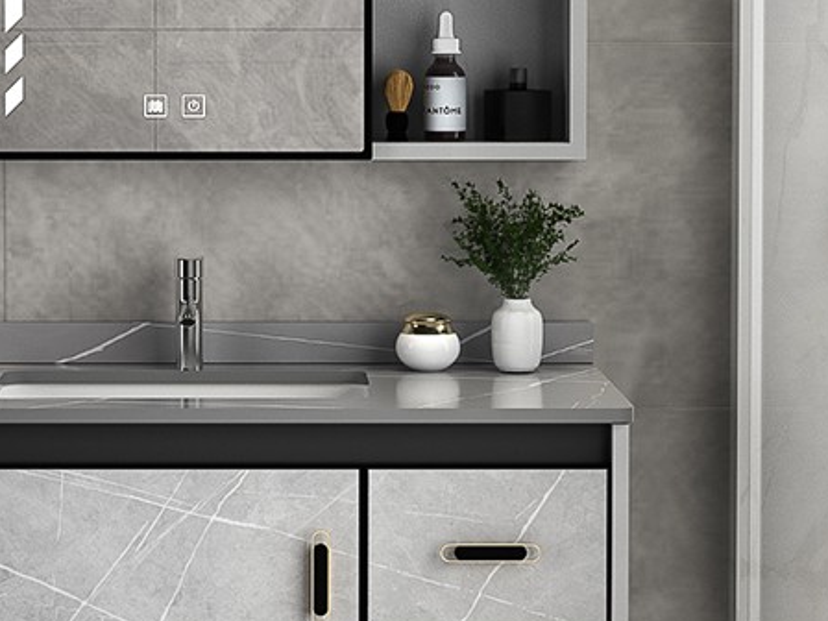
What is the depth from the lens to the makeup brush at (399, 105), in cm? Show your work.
Opposite edges: (399, 68), (399, 142)
Real span across the line of sight ≈ 10.7 cm
Span in the image = 142 - 68 = 74 px
Focal length ≈ 1680 px
Depth = focal length × real span / span in the image = 1680 × 10.7 / 74 = 242.9 cm
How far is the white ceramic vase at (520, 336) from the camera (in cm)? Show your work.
Opposite edges: (516, 299), (516, 374)
Real span across the line of sight ≈ 10.7 cm
Span in the image = 374 - 299 = 75 px
Depth = focal length × real span / span in the image = 1680 × 10.7 / 75 = 239.7 cm
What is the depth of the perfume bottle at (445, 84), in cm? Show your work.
Opposite edges: (445, 10), (445, 141)
Real span across the line of sight ≈ 18.8 cm
Span in the image = 141 - 10 = 131 px
Depth = focal length × real span / span in the image = 1680 × 18.8 / 131 = 241.1 cm
